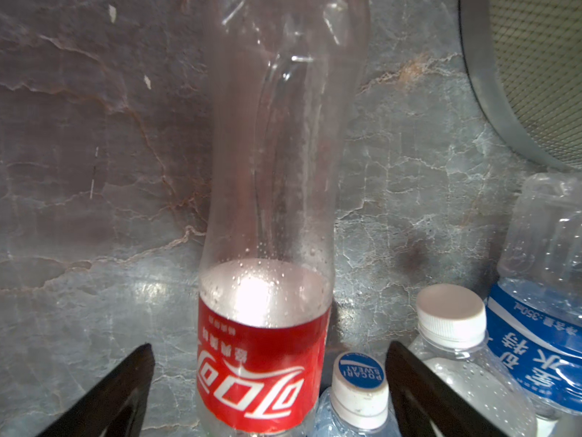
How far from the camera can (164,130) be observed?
0.120 meters

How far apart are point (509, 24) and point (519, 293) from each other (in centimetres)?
14.0

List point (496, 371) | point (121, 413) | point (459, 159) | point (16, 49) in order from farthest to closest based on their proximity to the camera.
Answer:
1. point (459, 159)
2. point (496, 371)
3. point (16, 49)
4. point (121, 413)

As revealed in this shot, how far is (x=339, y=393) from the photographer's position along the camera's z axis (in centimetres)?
13.7

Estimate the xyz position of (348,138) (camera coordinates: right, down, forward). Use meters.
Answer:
(0.033, -0.044, 0.146)

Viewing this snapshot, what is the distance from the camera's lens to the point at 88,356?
135 mm

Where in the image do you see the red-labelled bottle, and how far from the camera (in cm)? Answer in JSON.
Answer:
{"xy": [263, 227], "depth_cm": 14.5}

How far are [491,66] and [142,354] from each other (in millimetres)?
210

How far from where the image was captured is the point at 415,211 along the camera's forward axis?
16.8 cm

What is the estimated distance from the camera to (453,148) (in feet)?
0.542

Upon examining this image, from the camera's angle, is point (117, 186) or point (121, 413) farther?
point (117, 186)

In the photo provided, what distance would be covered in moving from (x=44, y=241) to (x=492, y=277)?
0.954 feet

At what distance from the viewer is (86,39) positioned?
0.104 m

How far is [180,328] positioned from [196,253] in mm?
46

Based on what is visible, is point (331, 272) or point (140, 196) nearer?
point (140, 196)

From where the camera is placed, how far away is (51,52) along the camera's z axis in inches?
3.98

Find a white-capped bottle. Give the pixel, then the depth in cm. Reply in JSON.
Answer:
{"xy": [359, 390], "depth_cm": 13.2}

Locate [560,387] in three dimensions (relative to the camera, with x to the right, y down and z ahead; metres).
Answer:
(0.150, 0.088, 0.152)

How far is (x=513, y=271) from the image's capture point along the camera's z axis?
16.9 cm
